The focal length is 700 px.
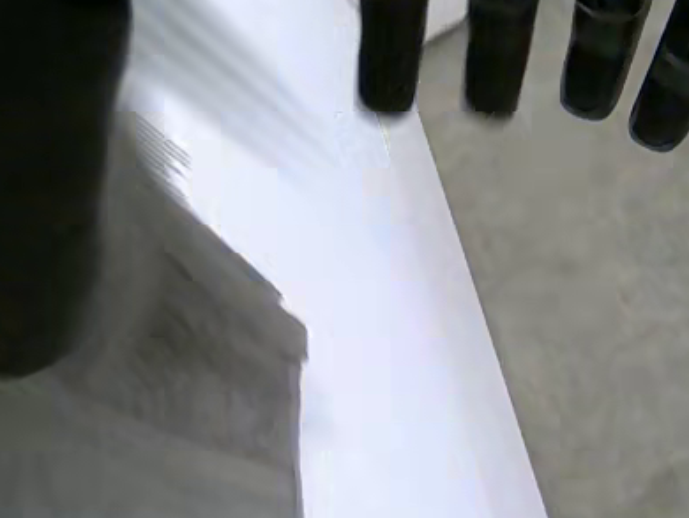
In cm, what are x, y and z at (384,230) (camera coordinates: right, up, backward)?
(3.1, 2.1, -54.2)

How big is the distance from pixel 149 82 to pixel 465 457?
1.078 feet

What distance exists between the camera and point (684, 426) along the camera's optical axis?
1.949 feet

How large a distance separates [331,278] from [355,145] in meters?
0.175

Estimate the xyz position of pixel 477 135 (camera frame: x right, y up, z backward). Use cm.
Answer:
(15.7, 14.4, -82.0)

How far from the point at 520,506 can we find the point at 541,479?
0.289 ft

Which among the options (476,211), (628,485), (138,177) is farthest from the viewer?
(476,211)

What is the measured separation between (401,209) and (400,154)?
0.312ft

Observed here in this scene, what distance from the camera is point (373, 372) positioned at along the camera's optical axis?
0.413m

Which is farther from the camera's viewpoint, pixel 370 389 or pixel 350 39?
pixel 350 39

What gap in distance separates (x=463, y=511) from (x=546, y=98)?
0.511 m

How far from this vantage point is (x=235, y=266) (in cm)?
33.0

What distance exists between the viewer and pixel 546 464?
64.7 centimetres

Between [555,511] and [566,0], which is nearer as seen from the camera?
[555,511]

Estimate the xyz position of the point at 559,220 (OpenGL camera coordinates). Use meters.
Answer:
(0.227, 0.041, -0.729)

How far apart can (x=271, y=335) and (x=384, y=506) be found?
112 millimetres

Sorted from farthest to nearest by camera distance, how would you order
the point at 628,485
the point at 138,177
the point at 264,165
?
the point at 628,485 > the point at 264,165 > the point at 138,177

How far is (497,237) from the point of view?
0.760 meters

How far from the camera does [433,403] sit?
0.479 metres

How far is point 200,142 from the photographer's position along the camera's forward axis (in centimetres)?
34.9

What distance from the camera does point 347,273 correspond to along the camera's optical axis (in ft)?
1.451

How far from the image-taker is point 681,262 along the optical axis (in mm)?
646

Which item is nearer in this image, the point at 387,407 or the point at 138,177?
the point at 138,177
